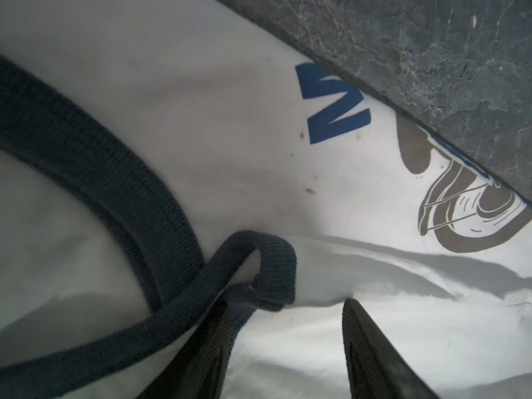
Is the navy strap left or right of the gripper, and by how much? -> Laterally, the navy strap lies away from the gripper tips by 8.6 centimeters left.
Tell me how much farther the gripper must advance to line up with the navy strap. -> Depth-wise, along the approach, the navy strap lies in front of the fingers by 1.3 centimeters.
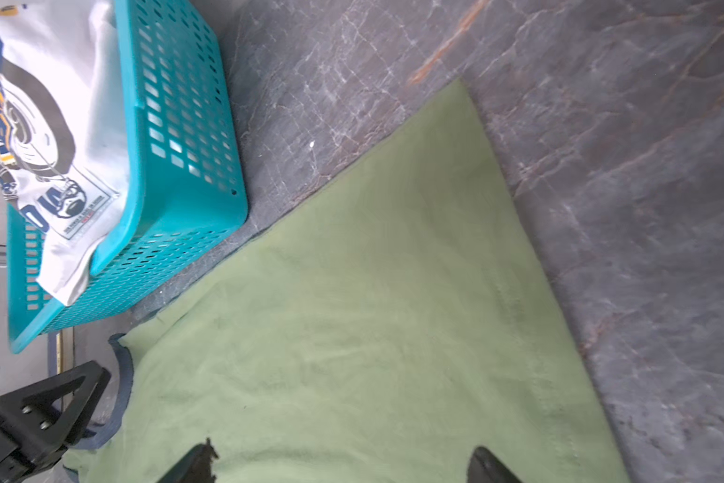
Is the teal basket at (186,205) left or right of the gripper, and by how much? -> Laterally, the teal basket lies away from the gripper tips by 10.8 centimeters left.
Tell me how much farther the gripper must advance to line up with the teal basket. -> Depth-wise, along the approach, the teal basket lies in front of the fingers by 14.7 centimeters.
